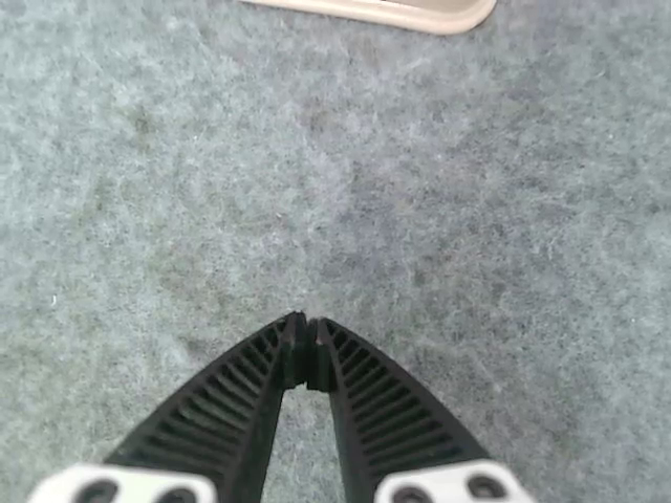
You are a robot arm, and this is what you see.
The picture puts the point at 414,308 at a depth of 0.153 m.
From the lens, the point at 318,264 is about 0.158 m away.
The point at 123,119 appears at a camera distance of 0.173 m.
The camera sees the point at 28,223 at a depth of 0.168 m.
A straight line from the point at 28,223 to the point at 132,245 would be 0.040 m long.
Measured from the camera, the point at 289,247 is 0.160 m away.
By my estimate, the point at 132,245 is 0.164 m from the camera.
